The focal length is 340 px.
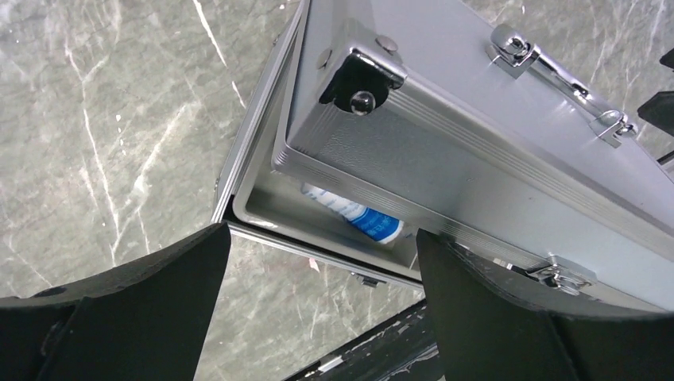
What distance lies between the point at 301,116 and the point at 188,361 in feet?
0.284

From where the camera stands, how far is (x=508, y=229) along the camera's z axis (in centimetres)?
11.9

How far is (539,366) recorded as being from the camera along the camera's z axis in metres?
0.061

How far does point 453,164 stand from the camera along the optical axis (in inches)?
3.85

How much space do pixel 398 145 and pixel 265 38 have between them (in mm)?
268

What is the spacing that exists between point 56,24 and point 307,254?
0.867ft

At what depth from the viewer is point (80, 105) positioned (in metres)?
0.279

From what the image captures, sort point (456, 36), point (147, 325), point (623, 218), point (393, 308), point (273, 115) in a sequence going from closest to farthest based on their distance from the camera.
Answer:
point (147, 325) → point (623, 218) → point (456, 36) → point (273, 115) → point (393, 308)

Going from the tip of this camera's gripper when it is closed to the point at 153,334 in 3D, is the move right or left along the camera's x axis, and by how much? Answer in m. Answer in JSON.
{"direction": "left", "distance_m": 0.041}

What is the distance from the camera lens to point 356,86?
8.0cm

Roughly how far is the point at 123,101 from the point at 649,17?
642 mm

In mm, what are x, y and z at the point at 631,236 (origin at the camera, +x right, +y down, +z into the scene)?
(107, 16, 123)

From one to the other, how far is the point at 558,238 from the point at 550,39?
0.396 meters

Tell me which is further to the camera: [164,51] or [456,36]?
[164,51]

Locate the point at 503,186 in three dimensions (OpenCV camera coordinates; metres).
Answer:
(0.051, -0.002, 0.105)

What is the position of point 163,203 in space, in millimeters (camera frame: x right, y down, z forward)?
(-159, 10, 314)

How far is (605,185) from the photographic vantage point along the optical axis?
0.408ft

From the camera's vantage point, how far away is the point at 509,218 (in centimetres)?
11.5

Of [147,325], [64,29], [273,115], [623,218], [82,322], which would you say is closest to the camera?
[82,322]

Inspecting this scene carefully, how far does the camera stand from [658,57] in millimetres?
475

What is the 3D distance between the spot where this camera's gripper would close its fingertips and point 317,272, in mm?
239

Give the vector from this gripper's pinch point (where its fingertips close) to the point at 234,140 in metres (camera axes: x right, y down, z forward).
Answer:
(-0.090, -0.066, 0.173)

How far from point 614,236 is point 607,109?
0.097 m

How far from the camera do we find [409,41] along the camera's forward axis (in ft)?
0.352

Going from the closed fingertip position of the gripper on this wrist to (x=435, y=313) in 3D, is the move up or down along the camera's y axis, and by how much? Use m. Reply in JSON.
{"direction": "down", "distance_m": 0.026}

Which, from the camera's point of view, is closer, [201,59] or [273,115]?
[273,115]

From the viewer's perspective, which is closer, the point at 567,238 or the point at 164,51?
the point at 567,238
